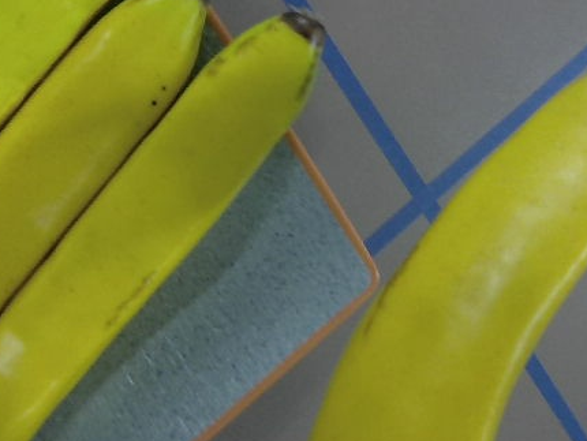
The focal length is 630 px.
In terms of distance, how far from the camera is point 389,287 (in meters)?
0.13

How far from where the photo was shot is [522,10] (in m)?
0.34

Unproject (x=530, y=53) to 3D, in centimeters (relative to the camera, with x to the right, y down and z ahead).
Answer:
(13.2, -9.3, 34.4)

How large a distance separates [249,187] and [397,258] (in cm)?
11.7

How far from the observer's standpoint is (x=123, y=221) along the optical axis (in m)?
0.21

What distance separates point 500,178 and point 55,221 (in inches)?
5.75

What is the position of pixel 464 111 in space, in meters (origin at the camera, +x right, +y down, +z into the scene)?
(0.092, -0.059, 0.335)

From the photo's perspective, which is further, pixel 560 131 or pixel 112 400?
pixel 112 400

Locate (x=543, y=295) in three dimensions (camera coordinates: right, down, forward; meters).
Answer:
(0.048, 0.014, 0.119)

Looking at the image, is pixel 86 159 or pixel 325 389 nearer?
pixel 86 159

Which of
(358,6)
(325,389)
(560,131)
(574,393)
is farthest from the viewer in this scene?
(574,393)

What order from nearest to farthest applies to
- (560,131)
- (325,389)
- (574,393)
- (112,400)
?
(560,131) → (112,400) → (325,389) → (574,393)

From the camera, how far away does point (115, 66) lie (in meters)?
0.20

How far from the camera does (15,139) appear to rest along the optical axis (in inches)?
7.98

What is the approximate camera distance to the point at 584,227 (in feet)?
0.40

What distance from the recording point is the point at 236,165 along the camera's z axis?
216 mm

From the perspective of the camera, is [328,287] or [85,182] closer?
[85,182]

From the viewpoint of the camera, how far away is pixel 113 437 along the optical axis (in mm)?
243

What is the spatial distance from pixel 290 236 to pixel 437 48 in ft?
0.47

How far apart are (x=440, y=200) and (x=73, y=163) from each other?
0.653 ft

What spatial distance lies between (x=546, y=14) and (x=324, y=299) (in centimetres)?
21.5

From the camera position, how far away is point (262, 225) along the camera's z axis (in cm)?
25.2

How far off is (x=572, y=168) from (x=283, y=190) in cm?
13.9
